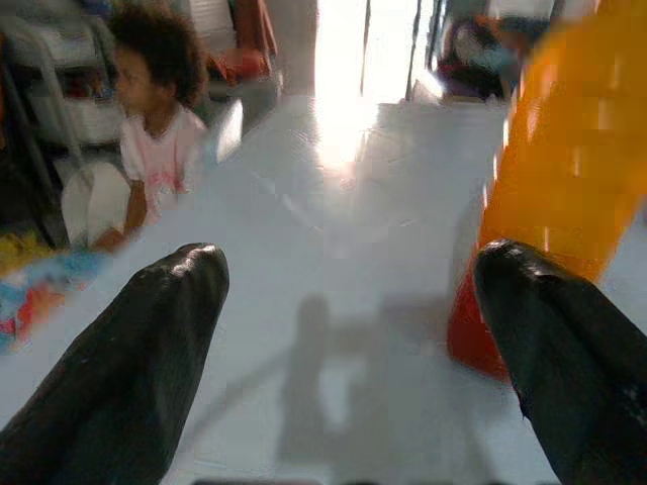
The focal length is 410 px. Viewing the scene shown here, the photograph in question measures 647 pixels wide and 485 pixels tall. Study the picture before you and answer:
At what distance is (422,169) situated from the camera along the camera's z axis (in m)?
0.483

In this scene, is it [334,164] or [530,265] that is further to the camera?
[334,164]

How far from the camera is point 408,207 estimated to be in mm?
395

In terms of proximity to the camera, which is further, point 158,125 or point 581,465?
point 158,125

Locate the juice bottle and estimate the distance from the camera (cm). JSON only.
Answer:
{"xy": [566, 152], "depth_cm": 15.2}

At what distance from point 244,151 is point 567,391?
0.486 metres

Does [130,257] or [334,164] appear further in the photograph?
[334,164]

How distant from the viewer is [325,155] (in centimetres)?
50.9

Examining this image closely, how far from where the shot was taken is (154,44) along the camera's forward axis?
33.94 inches

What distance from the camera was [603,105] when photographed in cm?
14.0

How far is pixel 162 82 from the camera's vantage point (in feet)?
2.910

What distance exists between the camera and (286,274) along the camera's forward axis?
0.295 meters

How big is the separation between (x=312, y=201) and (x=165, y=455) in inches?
13.22

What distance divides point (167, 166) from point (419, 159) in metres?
0.712

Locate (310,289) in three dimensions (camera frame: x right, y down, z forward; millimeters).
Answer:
(-10, 33, 281)

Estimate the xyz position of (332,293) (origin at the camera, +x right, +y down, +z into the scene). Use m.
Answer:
(0.004, 0.035, 0.278)

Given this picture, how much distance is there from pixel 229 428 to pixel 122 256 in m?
0.177

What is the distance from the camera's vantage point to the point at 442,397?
210 mm
